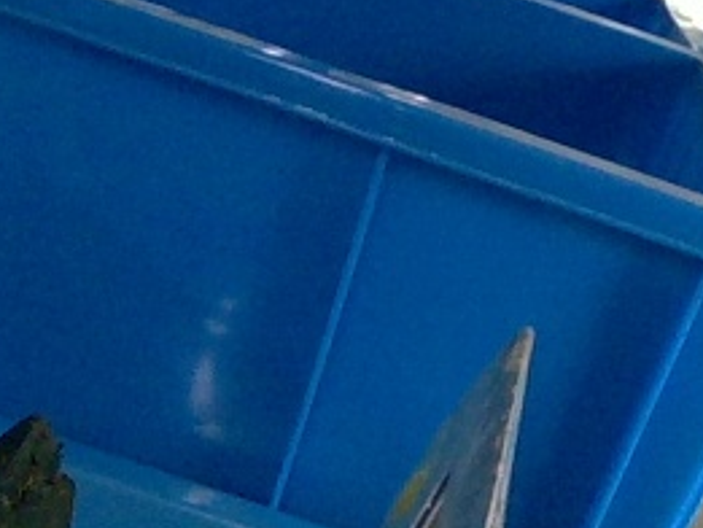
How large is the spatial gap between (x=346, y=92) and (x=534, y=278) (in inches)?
3.01

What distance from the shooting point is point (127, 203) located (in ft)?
1.053

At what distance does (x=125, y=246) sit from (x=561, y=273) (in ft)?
0.424

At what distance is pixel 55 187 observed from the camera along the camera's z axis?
0.324 meters

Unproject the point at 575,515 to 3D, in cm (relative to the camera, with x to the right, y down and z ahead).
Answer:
(7.1, 8.0, 34.2)

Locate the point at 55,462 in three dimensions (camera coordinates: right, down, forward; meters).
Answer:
(-0.027, 0.018, 0.101)

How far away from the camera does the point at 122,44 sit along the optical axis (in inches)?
12.08

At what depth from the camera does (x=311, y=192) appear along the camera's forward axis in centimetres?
31.1

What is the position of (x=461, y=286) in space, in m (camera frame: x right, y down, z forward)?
(0.032, 0.006, 0.316)

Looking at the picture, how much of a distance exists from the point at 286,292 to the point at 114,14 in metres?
0.094

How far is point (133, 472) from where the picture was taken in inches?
14.16

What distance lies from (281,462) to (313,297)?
61 mm

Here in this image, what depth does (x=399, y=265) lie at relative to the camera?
31.6 centimetres

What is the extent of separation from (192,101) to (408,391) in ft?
0.355

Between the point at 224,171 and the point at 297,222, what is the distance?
26 millimetres

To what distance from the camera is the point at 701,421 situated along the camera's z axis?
0.321 meters

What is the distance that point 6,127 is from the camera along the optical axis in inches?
12.63

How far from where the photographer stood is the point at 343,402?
337mm
